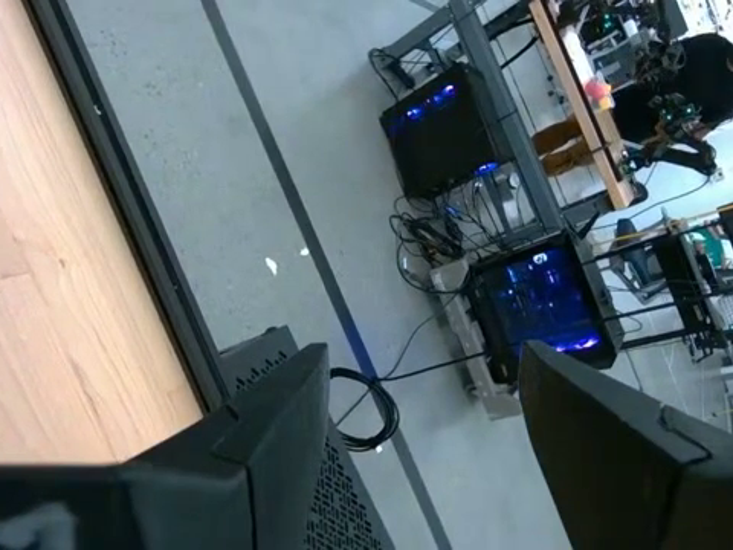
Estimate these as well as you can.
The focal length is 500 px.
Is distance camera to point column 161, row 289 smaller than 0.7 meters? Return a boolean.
true
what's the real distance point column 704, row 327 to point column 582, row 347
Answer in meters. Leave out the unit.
0.77
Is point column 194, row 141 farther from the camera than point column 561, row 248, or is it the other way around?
point column 561, row 248
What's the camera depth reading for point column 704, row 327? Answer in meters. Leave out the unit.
2.25
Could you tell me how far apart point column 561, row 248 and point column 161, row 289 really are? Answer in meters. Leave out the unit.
1.87
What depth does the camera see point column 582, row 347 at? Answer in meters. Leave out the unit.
1.95
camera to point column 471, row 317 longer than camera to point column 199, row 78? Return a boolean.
true
